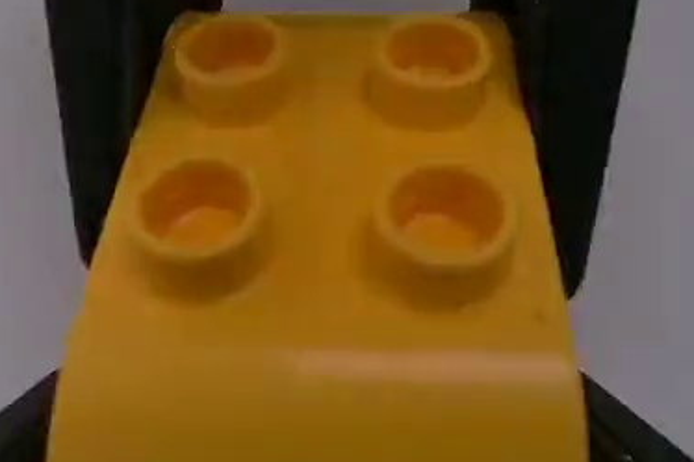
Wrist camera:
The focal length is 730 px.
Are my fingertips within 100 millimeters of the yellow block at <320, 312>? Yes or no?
Yes.

